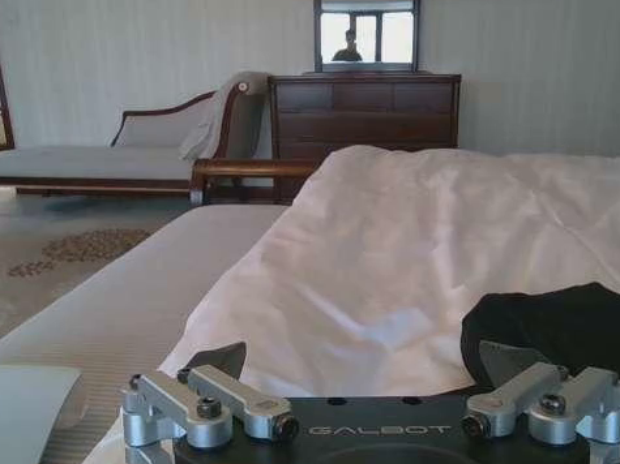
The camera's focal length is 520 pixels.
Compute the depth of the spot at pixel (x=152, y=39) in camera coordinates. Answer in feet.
Approx. 12 feet.
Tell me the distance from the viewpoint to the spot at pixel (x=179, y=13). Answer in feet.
Approx. 12 feet.
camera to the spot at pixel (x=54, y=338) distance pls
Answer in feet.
Approx. 3 feet.
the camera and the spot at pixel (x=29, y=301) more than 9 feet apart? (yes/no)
No.
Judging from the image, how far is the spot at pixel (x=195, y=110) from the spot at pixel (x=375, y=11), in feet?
Approx. 5 feet.
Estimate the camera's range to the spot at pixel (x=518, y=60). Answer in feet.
Approx. 11 feet.
